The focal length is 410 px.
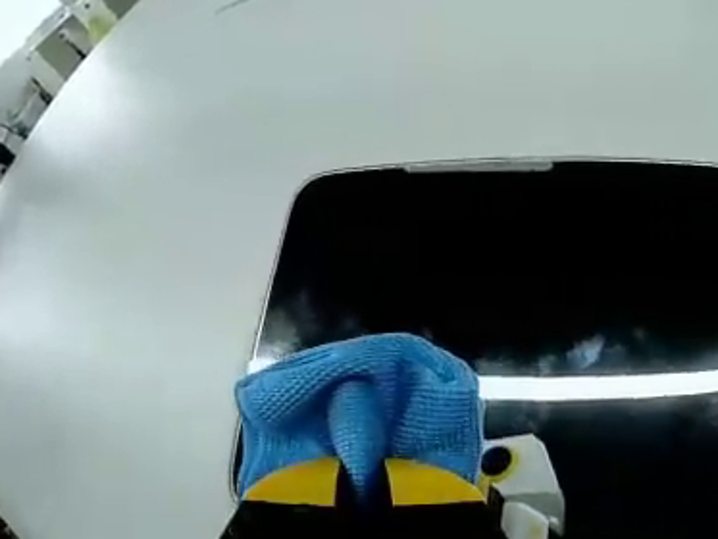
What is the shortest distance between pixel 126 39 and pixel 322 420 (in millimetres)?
737

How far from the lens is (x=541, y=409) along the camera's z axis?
11.8 centimetres

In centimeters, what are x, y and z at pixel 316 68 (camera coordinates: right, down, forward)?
(-2.8, -14.1, 25.7)

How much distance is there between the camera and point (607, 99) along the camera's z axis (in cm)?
17.1

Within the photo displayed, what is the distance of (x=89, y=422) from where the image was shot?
18.3 centimetres

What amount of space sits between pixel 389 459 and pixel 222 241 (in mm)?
149

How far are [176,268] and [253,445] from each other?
0.129m

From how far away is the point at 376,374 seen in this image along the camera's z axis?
11.0 cm

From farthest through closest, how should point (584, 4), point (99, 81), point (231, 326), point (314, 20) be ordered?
point (99, 81) > point (314, 20) > point (584, 4) > point (231, 326)

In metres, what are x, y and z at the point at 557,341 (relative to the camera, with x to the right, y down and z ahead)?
(0.069, 0.025, 0.127)

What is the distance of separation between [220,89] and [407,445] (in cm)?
29.7

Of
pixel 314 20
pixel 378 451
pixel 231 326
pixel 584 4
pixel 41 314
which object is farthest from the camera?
pixel 314 20

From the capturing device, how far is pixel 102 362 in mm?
199

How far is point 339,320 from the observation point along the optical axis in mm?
158

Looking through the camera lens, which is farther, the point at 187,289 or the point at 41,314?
the point at 41,314

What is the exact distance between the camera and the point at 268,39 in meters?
0.309

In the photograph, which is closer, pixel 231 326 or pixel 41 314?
pixel 231 326

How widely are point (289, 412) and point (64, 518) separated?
0.194 metres

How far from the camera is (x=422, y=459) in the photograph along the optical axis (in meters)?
0.105

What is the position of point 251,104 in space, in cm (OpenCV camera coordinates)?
(-7.5, -11.7, 26.2)

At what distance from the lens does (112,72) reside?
45.9 cm

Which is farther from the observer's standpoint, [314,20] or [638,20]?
[314,20]

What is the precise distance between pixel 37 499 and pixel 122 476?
0.332ft
